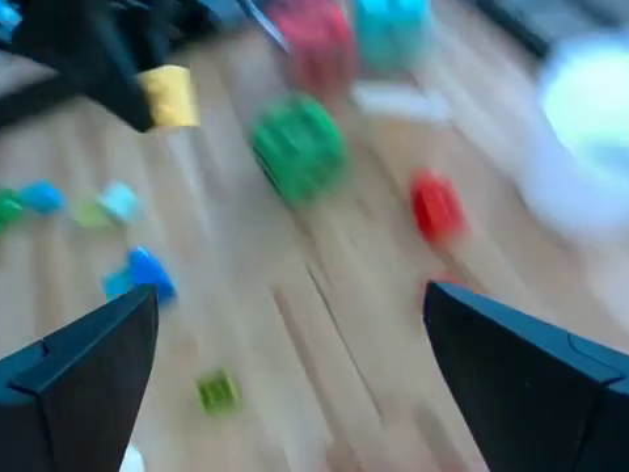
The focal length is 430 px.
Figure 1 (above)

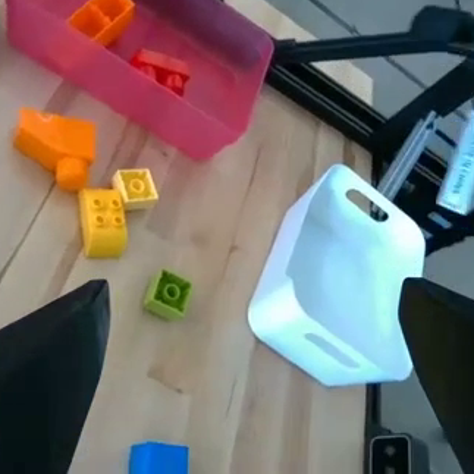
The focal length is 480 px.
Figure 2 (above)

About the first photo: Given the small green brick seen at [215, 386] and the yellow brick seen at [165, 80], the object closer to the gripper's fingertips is the yellow brick.
